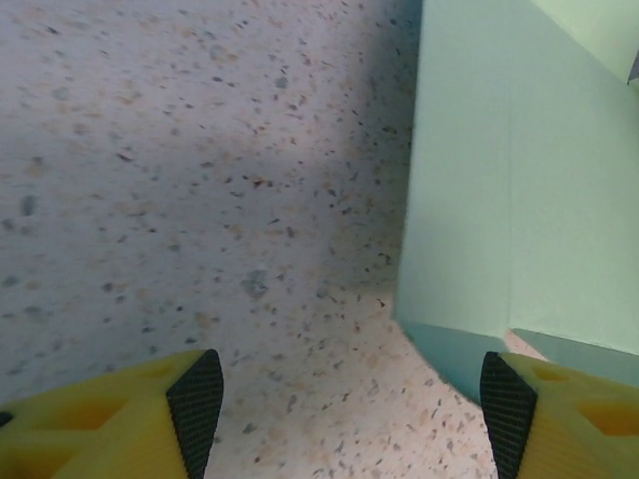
Q1. How far laterally do the gripper fingers have to travel to be aligned with the paper box at (547, 224), in inches? Tell me briefly.
A1. Best guess: 3.1 inches to the right.

Q2. How far forward of the tool tip is the paper box at (547, 224), along the tool axis, in inches? Tell me briefly.
A2. Roughly 3.3 inches.

